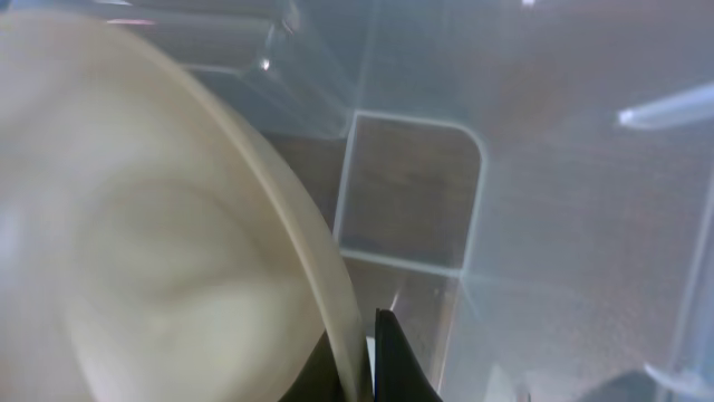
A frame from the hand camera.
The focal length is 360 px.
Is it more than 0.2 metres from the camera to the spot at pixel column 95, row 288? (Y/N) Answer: N
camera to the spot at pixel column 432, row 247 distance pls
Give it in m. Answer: 0.190 metres
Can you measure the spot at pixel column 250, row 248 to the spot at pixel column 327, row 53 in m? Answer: 0.124 metres
